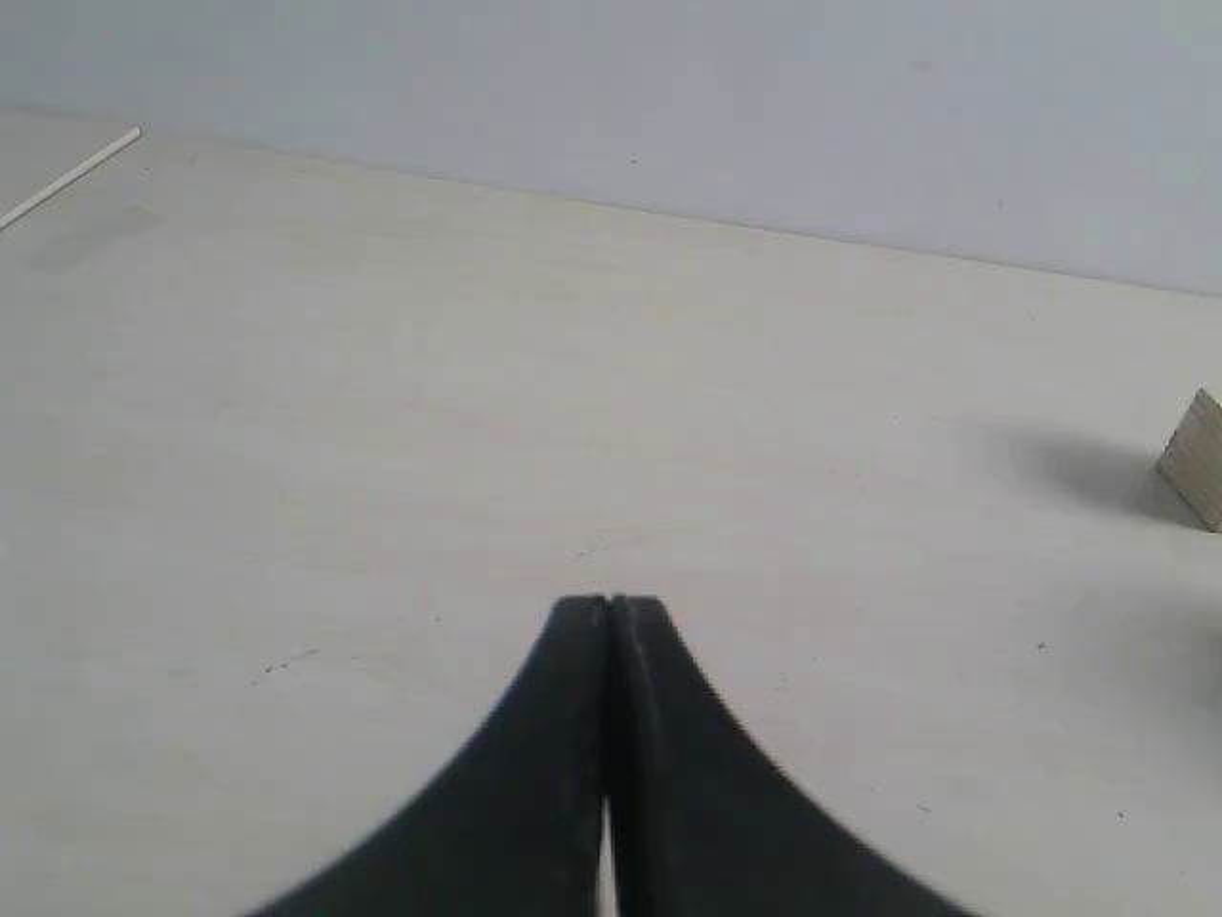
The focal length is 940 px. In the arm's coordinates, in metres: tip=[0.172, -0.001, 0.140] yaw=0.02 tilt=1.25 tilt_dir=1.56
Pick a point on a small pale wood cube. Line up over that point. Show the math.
Small pale wood cube: pixel (1190, 463)
Where the gripper would land: below the image
Error right in the image ≈ 0.304 m
Error up in the image ≈ 0.274 m
Image right, in the arm's axes = (cos(yaw), sin(yaw)) = (cos(0.02), sin(0.02)) = (1.000, 0.020)
Image up, in the arm's axes = (-sin(yaw), cos(yaw)) = (-0.020, 1.000)
Move = error right · image right + error up · image up = 0.304 · (1.000, 0.020) + 0.274 · (-0.020, 1.000) = (0.299, 0.280) m
Goal = tip + move = (0.172, -0.001) + (0.299, 0.280) = (0.471, 0.279) m
Distance to move = √(0.299² + 0.280²) = 0.410 m
Lined up already (within 0.02 m)? 0.410 ≥ 0.02, so no
